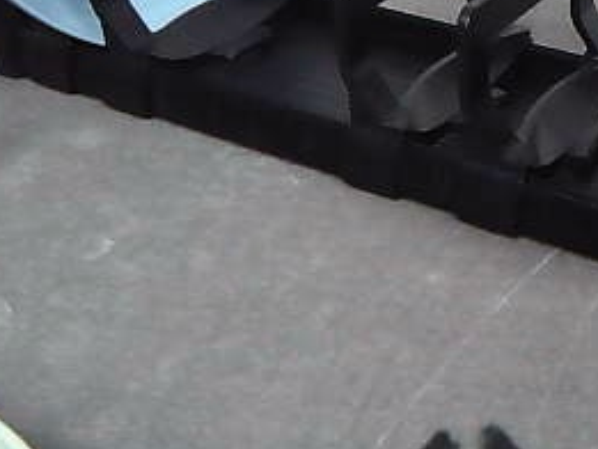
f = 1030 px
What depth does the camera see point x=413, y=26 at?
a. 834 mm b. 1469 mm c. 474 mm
c
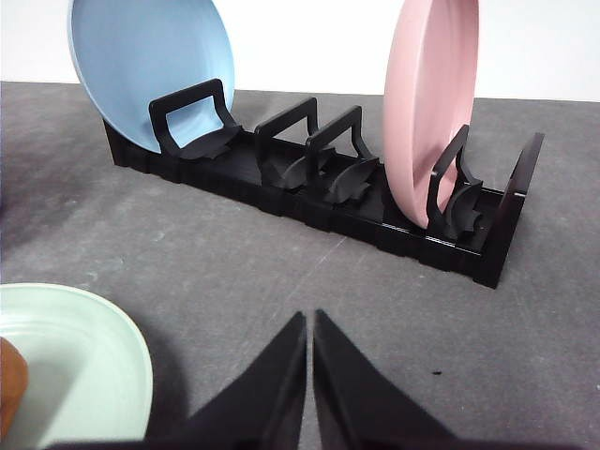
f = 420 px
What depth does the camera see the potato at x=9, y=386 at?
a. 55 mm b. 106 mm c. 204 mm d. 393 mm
c
